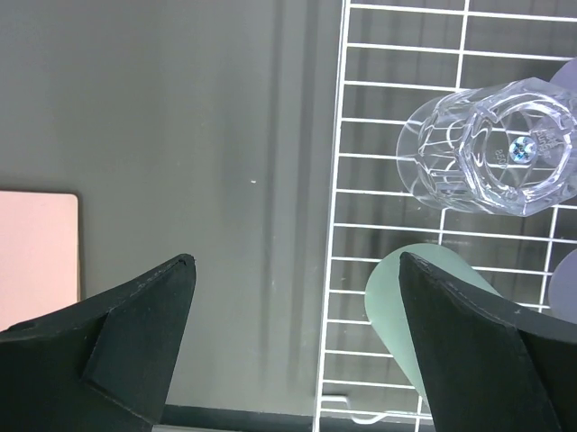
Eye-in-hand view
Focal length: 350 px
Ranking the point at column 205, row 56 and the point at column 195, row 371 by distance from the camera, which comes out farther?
point at column 195, row 371
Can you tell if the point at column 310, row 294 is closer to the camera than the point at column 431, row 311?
no
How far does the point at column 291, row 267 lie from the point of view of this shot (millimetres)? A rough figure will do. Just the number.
323
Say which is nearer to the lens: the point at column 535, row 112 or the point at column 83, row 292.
point at column 535, row 112
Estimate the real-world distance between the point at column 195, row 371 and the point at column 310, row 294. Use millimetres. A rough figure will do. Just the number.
138
